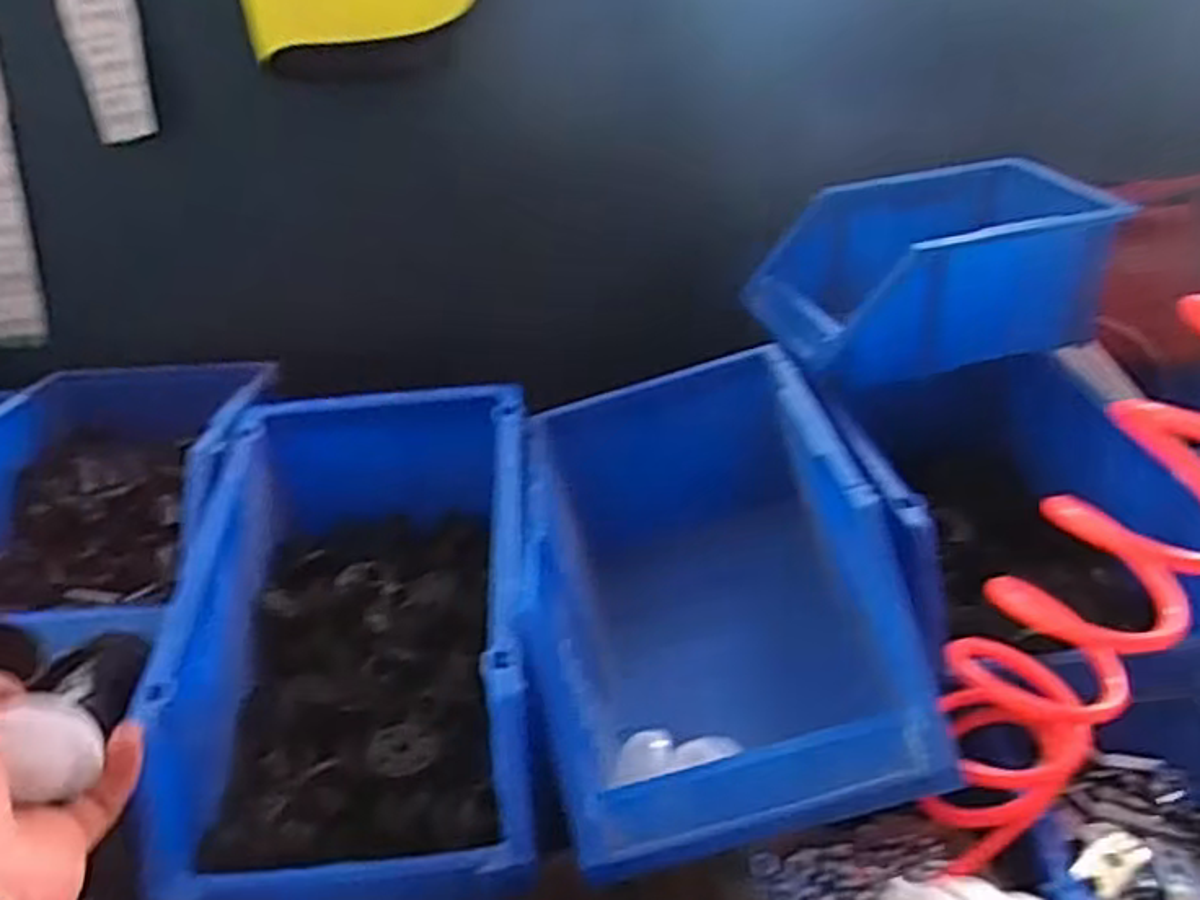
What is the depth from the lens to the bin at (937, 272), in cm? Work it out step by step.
Edge pixels: (750, 279), (1131, 215)
Physical size across the line of sight: about 29.7 cm
Size in the image = sqrt((1131 - 750)^2 + (279 - 215)^2) = 386 px
Focal length: about 1000 px
Depth = focal length * physical size / size in the image = 1000 * 29.7 / 386 = 76.9 cm
